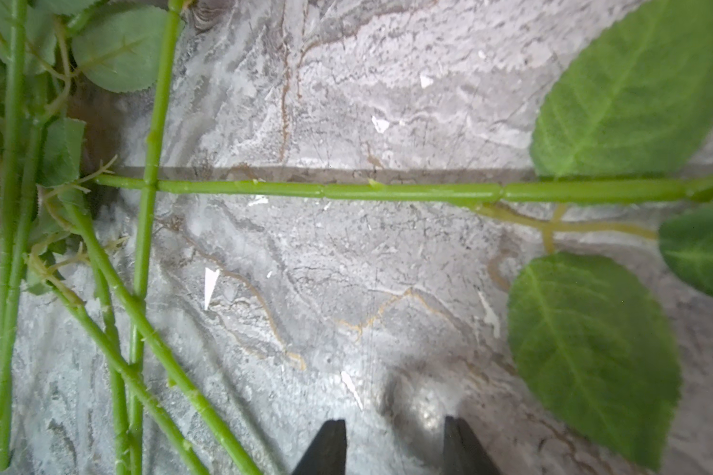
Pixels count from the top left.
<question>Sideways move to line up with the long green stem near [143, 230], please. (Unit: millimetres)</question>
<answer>From here, 118 mm left.</answer>
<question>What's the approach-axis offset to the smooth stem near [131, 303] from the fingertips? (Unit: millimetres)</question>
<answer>The smooth stem near [131, 303] is 56 mm ahead.</answer>
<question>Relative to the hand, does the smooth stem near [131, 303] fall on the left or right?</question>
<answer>It's left for the smooth stem near [131, 303].</answer>
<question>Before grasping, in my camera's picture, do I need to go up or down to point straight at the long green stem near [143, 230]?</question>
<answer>Should be up.</answer>
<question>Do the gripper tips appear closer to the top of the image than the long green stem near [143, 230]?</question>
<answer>No.</answer>
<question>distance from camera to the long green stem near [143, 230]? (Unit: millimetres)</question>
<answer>Roughly 147 mm from the viewpoint.</answer>
